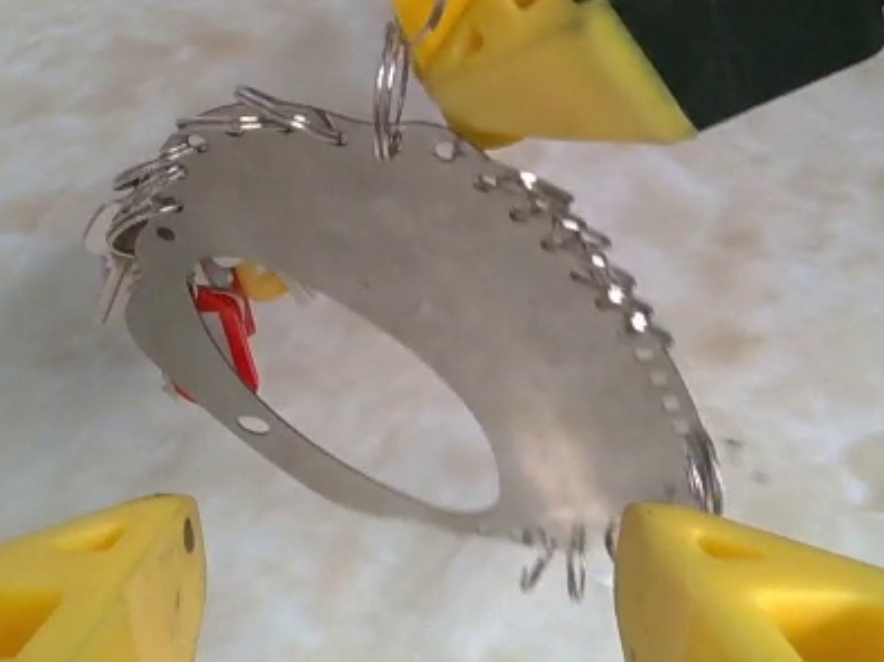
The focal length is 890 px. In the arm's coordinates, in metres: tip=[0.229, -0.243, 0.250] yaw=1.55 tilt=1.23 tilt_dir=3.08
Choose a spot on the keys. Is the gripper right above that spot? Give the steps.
Keys: at (236, 346)
Spot straight below the gripper: below the picture
Offset right in the picture ≈ -0.033 m
Offset up in the picture ≈ 0.082 m
Picture right, in the arm's axes = (cos(yaw), sin(yaw)) = (cos(1.55), sin(1.55)) = (0.021, 1.000)
Picture up, in the arm's axes = (-sin(yaw), cos(yaw)) = (-1.000, 0.021)
Move = offset right × picture right + offset up × picture up = -0.033 × (0.021, 1.000) + 0.082 × (-1.000, 0.021) = (-0.083, -0.031) m
Target = tip + move = (0.229, -0.243) + (-0.083, -0.031) = (0.146, -0.274) m
Length of the move = √((-0.083)² + (-0.031)²) = 0.089 m
Lined up (within 0.02 m)? 0.089 ≥ 0.02, so no
